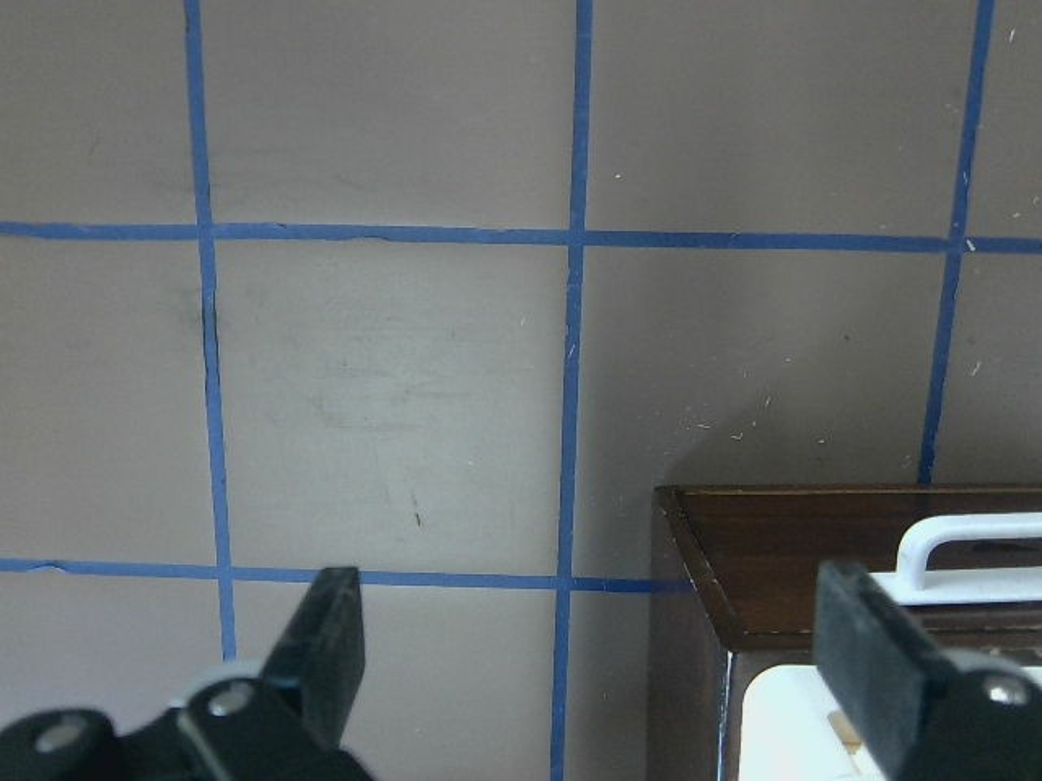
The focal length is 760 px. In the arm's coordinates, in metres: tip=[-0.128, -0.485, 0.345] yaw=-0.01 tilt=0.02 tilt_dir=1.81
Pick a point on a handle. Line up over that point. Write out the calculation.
Handle: at (1011, 584)
Spot straight below the gripper: (566, 351)
Gap right in the image ≈ 0.205 m
Gap up in the image ≈ -0.092 m
Image right, in the arm's axes = (cos(yaw), sin(yaw)) = (cos(-0.01), sin(-0.01)) = (1.000, -0.010)
Image up, in the arm's axes = (-sin(yaw), cos(yaw)) = (0.010, 1.000)
Move = gap right × image right + gap up × image up = 0.205 × (1.000, -0.010) + (-0.092) × (0.010, 1.000) = (0.204, -0.094) m
New position = tip + move = (-0.128, -0.485) + (0.204, -0.094) = (0.076, -0.579) m
Length of the move = √(0.204² + (-0.094)²) = 0.225 m
Lined up already (within 0.02 m)? 0.225 ≥ 0.02, so no
